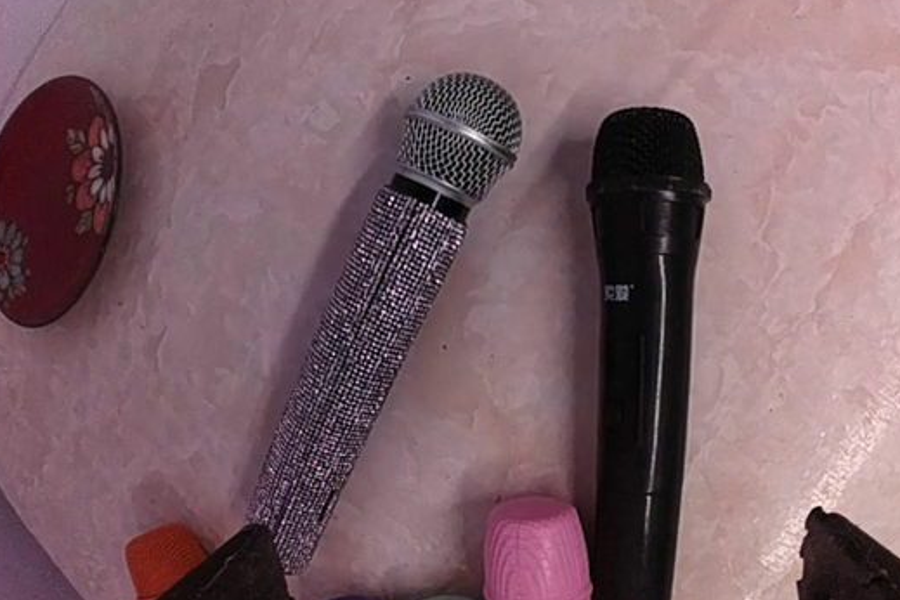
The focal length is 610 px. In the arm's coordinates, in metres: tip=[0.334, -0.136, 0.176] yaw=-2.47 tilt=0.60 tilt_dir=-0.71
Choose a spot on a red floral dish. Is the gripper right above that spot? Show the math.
Red floral dish: at (49, 196)
Going straight down, the gripper lands at: (592, 423)
Gap right in the image ≈ -0.333 m
Gap up in the image ≈ 0.124 m
Image right, in the arm's axes = (cos(yaw), sin(yaw)) = (cos(-2.47), sin(-2.47)) = (-0.783, -0.622)
Image up, in the arm's axes = (-sin(yaw), cos(yaw)) = (0.622, -0.783)
Move = gap right * image right + gap up * image up = -0.333 * (-0.783, -0.622) + 0.124 * (0.622, -0.783) = (0.338, 0.110) m
Goal = tip + move = (0.334, -0.136) + (0.338, 0.110) = (0.672, -0.026) m
Distance to move = sqrt(0.338^2 + 0.110^2) = 0.355 m
Lined up (within 0.02 m)? 0.355 >= 0.02, so no
